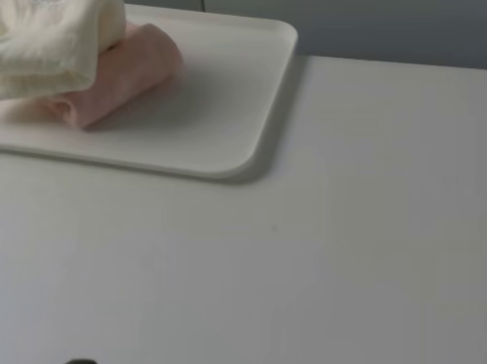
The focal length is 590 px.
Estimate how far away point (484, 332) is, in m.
0.431
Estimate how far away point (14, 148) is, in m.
0.549
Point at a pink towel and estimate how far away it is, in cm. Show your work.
Position in the image: (147, 58)
Endpoints: (67, 122), (167, 35)
Size in pixels = √((167 - 67)² + (122 - 35)²) = 133 px
Physical size ≈ 13.2 cm
Distance from the camera = focal length · physical size / size in pixels = 590 · 13.2 / 133 = 58.6 cm
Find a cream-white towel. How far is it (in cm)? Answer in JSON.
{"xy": [55, 30], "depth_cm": 51.4}
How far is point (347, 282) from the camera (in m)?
0.458
